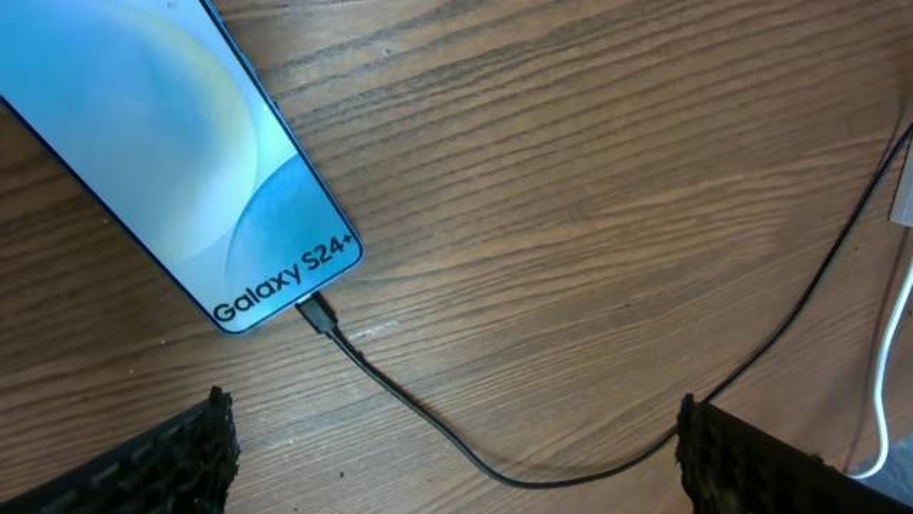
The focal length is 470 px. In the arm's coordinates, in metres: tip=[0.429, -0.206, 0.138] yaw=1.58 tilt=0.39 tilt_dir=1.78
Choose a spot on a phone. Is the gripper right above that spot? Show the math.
Phone: pixel (131, 87)
Spot straight below the gripper: (345, 229)
Gap right in the picture ≈ -0.071 m
Gap up in the picture ≈ 0.062 m
Picture right, in the arm's axes = (cos(yaw), sin(yaw)) = (cos(1.58), sin(1.58)) = (-0.009, 1.000)
Picture up, in the arm's axes = (-sin(yaw), cos(yaw)) = (-1.000, -0.009)
Move = gap right × picture right + gap up × picture up = -0.071 × (-0.009, 1.000) + 0.062 × (-1.000, -0.009) = (-0.061, -0.072) m
Goal = tip + move = (0.429, -0.206) + (-0.061, -0.072) = (0.368, -0.278) m
Length of the move = √((-0.061)² + (-0.072)²) = 0.094 m
Lined up (within 0.02 m)? 0.094 ≥ 0.02, so no
